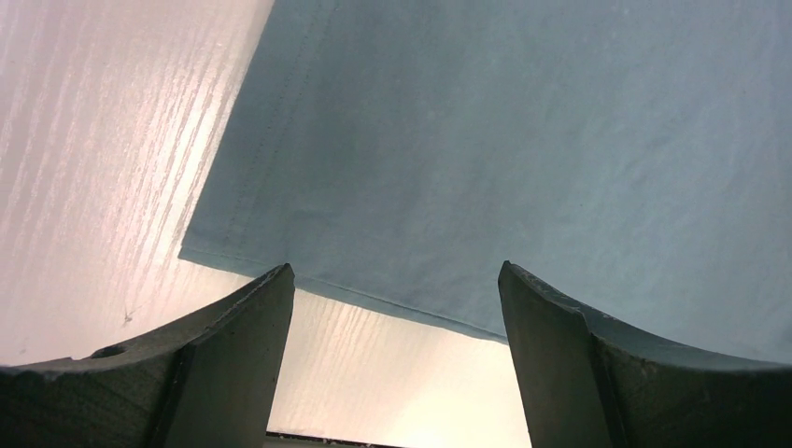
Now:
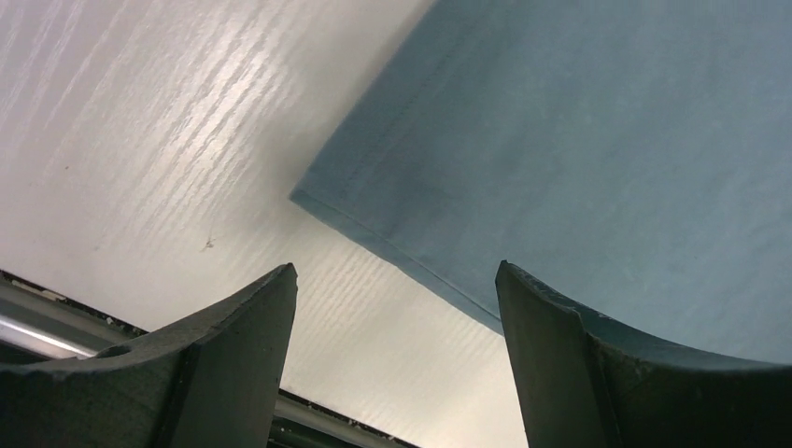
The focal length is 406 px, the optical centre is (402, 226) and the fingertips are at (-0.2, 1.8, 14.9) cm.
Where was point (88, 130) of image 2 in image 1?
out of view
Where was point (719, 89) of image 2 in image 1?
[541, 57]
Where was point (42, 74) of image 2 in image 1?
out of view
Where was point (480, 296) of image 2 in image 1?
[390, 294]
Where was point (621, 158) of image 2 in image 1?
[476, 138]
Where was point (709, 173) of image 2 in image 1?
[563, 128]
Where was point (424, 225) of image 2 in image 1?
[312, 246]
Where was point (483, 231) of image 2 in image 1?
[370, 236]
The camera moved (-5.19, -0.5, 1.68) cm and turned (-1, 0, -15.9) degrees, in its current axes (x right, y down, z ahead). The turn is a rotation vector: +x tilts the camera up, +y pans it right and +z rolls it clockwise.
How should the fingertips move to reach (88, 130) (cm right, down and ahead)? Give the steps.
Match in image 1: out of view, so can't triangulate
Depth ≈ 13.9 cm
Right of the camera ≈ -10.9 cm
Down from the camera ≈ -3.3 cm
From the fingertips = (right, down, depth) − fingertips = (-10.9, -3.3, 13.9) − (-0.2, 1.8, 14.9) = (-10.7, -5.1, -1.0) cm
Between the fingers? no
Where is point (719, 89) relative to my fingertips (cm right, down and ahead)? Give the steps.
Match in image 1: (541, 57)
Lens distortion: small
With the camera's turn undone = (541, 57) rotated by (1, 0, 15.9) degrees = (584, 94)
Parallax in x = 584 − 719 = -135 px
Pixels from centre = 584 − 402 = 182 px
Depth = (focal length × move right − pixels from centre × move ahead) ÷ parallax = (406 × (-5.19) − 182 × 1.68) ÷ (-135) = (-2107.14 − 305.76) ÷ (-135) = -2412.9 ÷ (-135) = 17.9 cm
Right of the camera ≈ 14.2 cm
Down from the camera ≈ -6.1 cm
From the fingertips = (right, down, depth) − fingertips = (14.2, -6.1, 17.9) − (-0.2, 1.8, 14.9) = (14.4, -7.9, 3.0) cm
Between the fingers? no
